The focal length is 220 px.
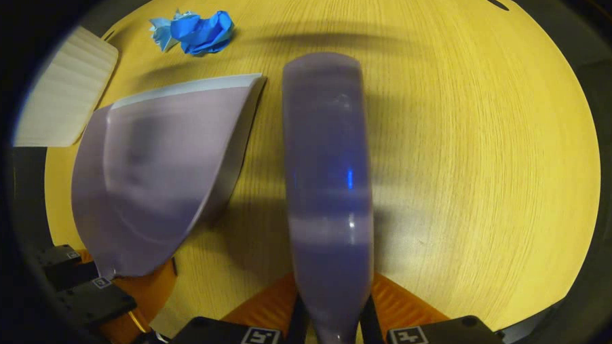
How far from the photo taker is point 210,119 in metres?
0.15

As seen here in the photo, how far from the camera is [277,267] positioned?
137 mm

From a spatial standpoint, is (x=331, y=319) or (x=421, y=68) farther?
(x=421, y=68)

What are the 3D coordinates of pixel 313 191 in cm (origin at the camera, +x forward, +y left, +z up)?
(8.5, -0.3, -0.9)

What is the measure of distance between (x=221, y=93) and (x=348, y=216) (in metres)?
0.14

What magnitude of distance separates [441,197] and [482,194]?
0.117 ft

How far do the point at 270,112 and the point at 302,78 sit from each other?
0.06 metres

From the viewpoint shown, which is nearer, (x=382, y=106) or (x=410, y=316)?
(x=410, y=316)

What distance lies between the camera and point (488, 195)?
0.11 metres

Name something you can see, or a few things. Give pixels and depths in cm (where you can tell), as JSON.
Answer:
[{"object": "dustpan", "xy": [155, 169], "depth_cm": 15.8}, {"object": "bin", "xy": [66, 98]}, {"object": "broom", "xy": [328, 183], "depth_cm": 8.4}]

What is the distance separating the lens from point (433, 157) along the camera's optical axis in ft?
0.40

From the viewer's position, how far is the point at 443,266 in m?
0.12

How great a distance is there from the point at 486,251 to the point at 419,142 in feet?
0.36

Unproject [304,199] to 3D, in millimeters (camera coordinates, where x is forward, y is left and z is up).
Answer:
(86, 1, -13)

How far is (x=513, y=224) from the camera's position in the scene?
4.19 inches

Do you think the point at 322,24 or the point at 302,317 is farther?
the point at 322,24

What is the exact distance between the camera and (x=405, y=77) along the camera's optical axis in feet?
0.42

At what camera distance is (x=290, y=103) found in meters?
0.09
